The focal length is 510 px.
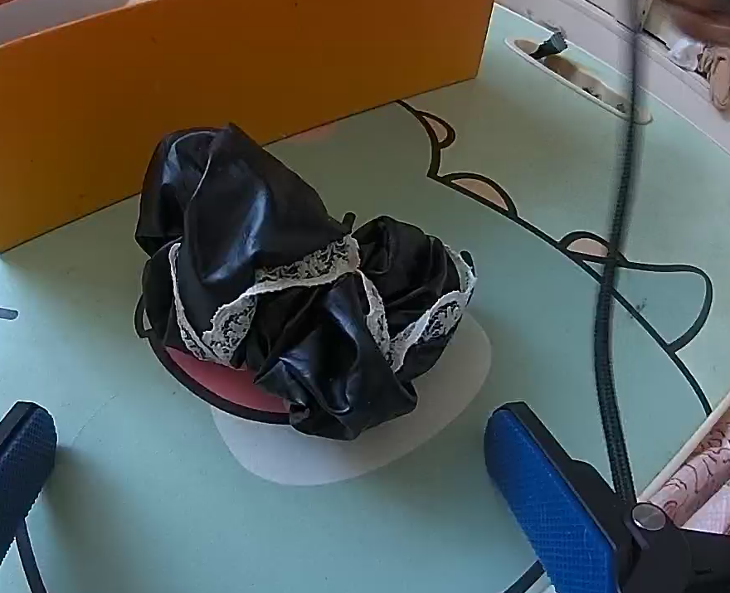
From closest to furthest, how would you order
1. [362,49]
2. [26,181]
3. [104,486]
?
[104,486], [26,181], [362,49]

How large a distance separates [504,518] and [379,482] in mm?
32

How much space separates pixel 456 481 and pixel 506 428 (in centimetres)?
1.8

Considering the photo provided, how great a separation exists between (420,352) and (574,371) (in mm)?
57

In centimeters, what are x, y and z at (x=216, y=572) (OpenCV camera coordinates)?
(-2.8, 5.9, 9.3)

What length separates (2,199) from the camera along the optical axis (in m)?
0.123

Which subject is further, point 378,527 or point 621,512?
point 378,527

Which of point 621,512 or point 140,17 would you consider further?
point 140,17

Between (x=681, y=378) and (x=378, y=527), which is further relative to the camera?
(x=681, y=378)

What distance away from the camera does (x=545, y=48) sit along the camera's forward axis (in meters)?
0.290

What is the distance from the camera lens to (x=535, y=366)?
0.458 feet

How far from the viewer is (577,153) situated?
0.715 feet

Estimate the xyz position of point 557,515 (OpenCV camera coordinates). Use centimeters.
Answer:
(3.7, 4.0, 8.4)

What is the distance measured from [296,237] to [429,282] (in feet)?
0.115

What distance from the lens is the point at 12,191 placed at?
12.4cm

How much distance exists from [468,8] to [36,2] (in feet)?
0.684

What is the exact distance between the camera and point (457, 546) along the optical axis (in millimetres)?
105

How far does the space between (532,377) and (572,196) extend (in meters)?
0.093

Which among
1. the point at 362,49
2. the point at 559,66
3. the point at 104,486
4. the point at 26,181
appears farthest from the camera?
the point at 559,66

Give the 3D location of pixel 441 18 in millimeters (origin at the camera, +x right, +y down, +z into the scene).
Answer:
(39, -121, 202)

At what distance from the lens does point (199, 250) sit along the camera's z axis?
0.098 m

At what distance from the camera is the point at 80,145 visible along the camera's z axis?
0.130 m

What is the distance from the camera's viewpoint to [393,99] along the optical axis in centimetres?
21.8
